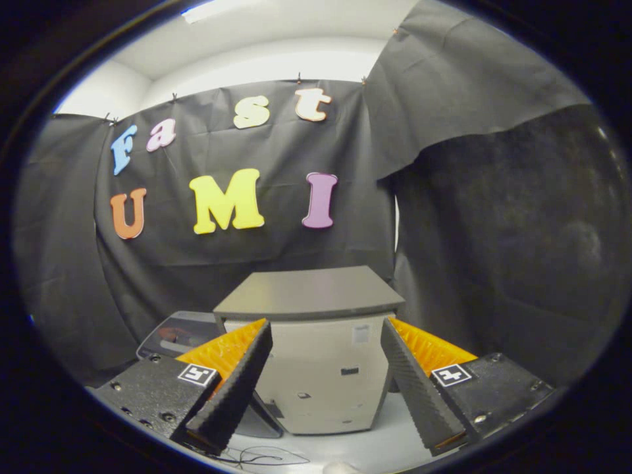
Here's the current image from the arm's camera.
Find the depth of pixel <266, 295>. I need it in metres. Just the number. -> 0.460
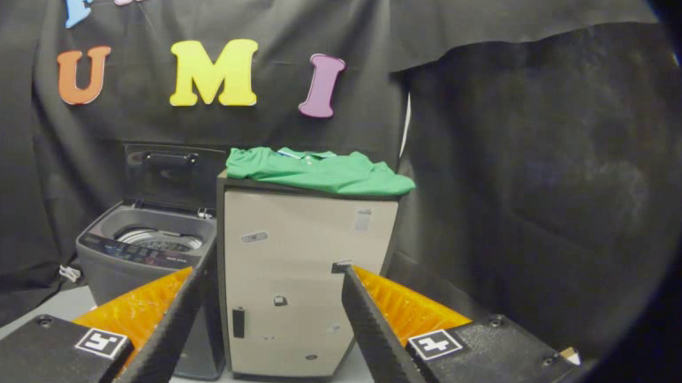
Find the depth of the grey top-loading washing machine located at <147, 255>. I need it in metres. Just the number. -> 0.516
